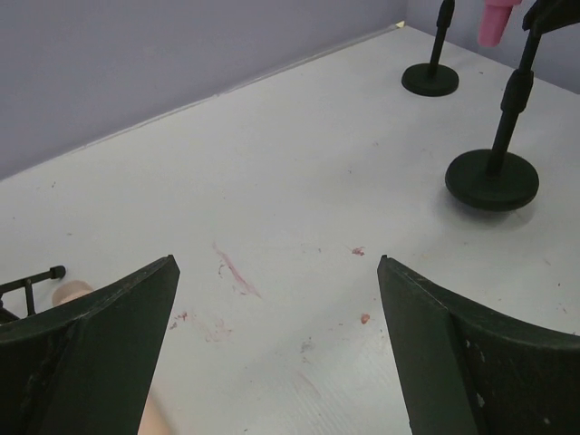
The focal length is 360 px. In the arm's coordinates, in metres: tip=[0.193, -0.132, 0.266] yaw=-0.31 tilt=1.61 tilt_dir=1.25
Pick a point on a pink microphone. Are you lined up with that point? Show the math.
Pink microphone: at (492, 22)
Spot straight below the gripper: (305, 418)
Gap right in the picture ≈ 0.185 m
Gap up in the picture ≈ 0.255 m
Picture right, in the arm's axes = (cos(yaw), sin(yaw)) = (cos(-0.31), sin(-0.31)) = (0.952, -0.305)
Picture up, in the arm's axes = (-sin(yaw), cos(yaw)) = (0.305, 0.952)
Move = gap right × picture right + gap up × picture up = 0.185 × (0.952, -0.305) + 0.255 × (0.305, 0.952) = (0.254, 0.186) m
Target = tip + move = (0.193, -0.132) + (0.254, 0.186) = (0.447, 0.054) m
Length of the move = √(0.254² + 0.186²) = 0.315 m
Lined up (within 0.02 m)? 0.315 ≥ 0.02, so no
